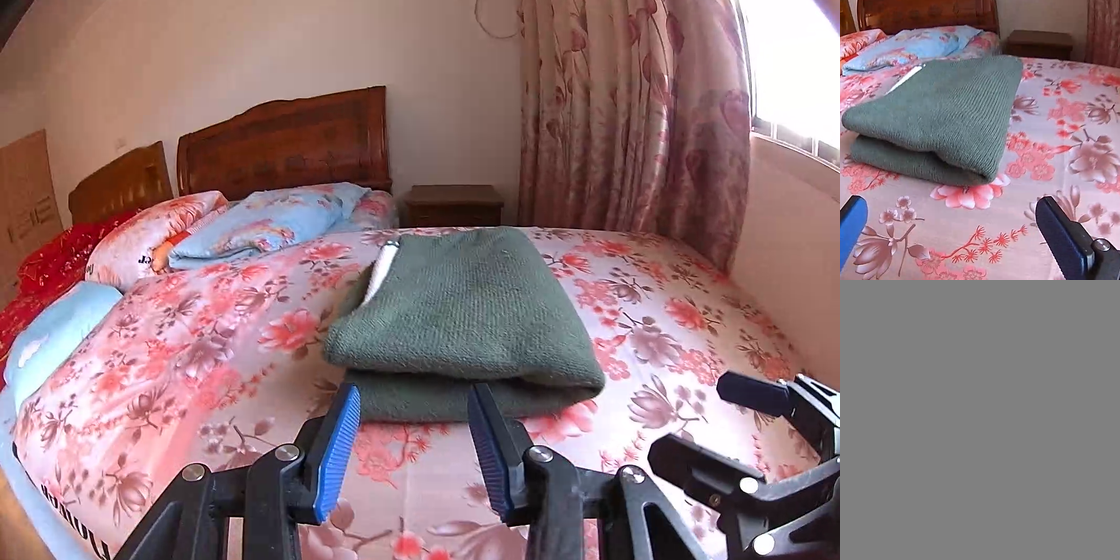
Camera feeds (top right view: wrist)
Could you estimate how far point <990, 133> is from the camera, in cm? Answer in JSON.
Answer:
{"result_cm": 22.9}
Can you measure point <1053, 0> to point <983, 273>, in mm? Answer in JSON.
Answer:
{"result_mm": 1807}
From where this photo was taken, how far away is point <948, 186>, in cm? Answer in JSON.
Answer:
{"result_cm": 25.0}
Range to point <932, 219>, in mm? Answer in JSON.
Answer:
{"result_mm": 218}
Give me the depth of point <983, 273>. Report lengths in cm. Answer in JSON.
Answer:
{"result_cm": 17.1}
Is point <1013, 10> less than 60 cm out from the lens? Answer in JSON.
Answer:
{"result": false}
